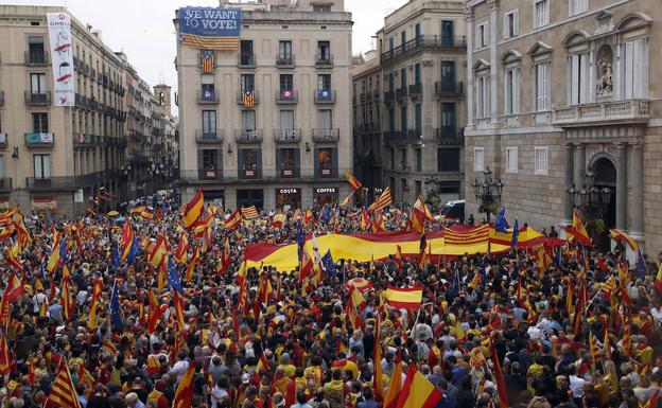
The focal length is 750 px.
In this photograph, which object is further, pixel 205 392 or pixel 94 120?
pixel 94 120

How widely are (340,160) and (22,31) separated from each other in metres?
23.0

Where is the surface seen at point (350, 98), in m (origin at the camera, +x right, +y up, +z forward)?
(1.44, 7.77, 54.81)

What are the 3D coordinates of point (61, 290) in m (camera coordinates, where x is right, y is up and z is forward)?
(-6.90, -2.22, 19.11)

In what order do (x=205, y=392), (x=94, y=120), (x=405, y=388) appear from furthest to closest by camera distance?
(x=94, y=120), (x=205, y=392), (x=405, y=388)

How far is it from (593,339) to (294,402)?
5237 mm

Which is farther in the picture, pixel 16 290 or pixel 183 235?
pixel 183 235

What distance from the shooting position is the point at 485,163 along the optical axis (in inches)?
1542

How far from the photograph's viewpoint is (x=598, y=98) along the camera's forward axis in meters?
29.4

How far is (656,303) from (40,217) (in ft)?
114

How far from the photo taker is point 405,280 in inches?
761

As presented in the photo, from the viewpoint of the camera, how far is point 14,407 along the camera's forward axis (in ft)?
33.6

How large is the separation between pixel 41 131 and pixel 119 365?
40272mm

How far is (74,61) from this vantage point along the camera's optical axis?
50.9m

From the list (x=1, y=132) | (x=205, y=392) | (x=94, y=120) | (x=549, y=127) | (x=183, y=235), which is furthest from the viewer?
(x=94, y=120)

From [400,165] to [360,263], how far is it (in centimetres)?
3266

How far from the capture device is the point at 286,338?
1377 centimetres

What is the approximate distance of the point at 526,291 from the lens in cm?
1791

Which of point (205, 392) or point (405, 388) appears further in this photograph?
point (205, 392)

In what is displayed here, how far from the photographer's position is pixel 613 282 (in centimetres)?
1680

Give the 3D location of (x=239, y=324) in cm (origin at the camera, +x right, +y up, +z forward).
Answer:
(-185, -244, 1510)

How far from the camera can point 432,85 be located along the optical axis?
5122 cm

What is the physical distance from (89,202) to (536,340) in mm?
45379
